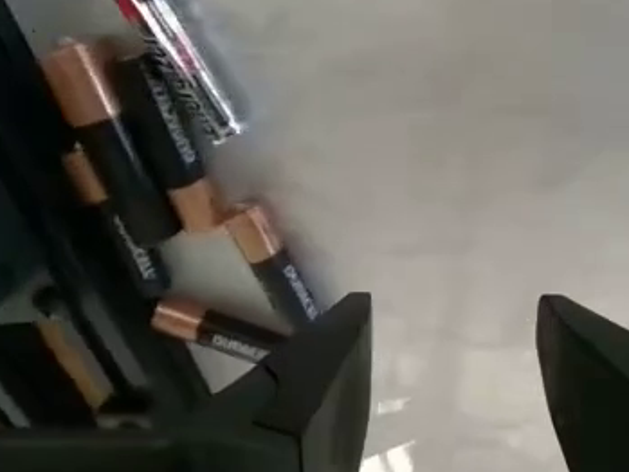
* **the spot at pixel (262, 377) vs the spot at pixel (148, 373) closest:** The spot at pixel (262, 377).
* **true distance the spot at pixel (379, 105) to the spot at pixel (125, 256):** 8 cm.
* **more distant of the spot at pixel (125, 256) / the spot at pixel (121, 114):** The spot at pixel (125, 256).
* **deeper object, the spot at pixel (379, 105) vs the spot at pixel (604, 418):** The spot at pixel (379, 105).
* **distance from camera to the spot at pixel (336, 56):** 12 cm.
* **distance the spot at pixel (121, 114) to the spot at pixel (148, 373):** 7 cm.
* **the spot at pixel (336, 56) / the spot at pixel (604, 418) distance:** 9 cm.
